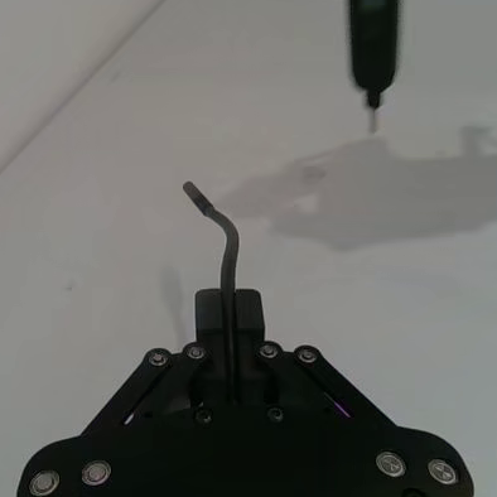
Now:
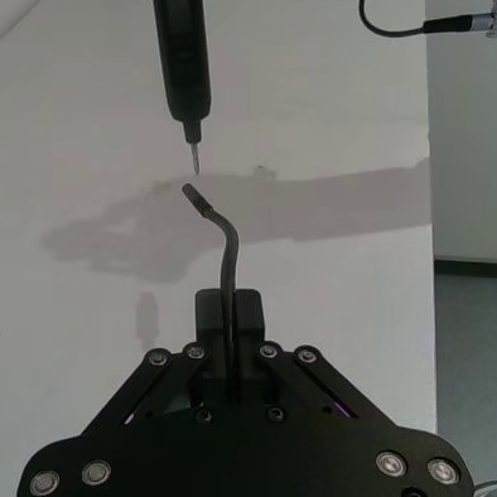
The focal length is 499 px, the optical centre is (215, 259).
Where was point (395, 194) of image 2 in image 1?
out of view
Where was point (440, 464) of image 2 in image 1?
on the gripper
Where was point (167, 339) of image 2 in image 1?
[340, 294]
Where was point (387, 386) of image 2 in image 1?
out of view
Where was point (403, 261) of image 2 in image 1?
out of view
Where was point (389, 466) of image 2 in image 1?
on the gripper
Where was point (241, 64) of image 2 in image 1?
out of view
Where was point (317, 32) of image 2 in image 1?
out of view
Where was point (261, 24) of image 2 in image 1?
out of view
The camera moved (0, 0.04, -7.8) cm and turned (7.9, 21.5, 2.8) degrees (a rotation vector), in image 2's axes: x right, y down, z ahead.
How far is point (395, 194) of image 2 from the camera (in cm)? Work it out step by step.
In image 1: out of view, so can't triangulate
Depth ≈ 43.1 cm
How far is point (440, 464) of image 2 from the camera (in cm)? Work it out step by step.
In image 1: it moves with the camera, so can't triangulate
Depth ≈ 11.4 cm
